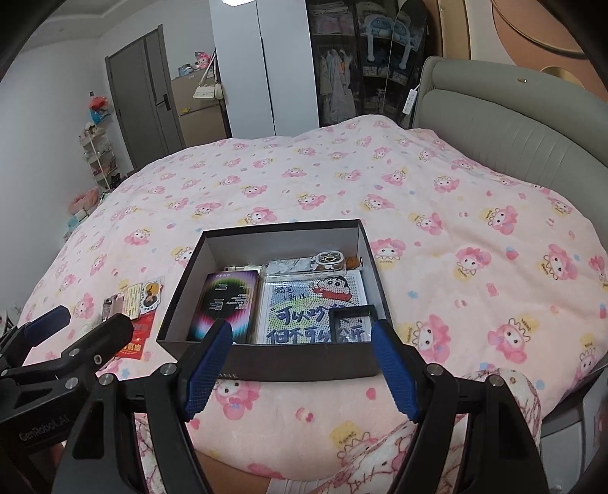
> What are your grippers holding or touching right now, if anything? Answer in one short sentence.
They appear to be touching the front edge of an open dark box.
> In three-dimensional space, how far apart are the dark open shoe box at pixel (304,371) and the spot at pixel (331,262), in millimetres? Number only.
193
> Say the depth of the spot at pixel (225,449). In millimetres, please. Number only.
231
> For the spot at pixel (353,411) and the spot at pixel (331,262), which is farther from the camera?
spot at pixel (331,262)
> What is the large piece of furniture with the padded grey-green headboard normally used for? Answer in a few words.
Sleeping or resting
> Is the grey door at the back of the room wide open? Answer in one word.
No
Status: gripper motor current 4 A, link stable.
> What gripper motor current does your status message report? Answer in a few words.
4 A
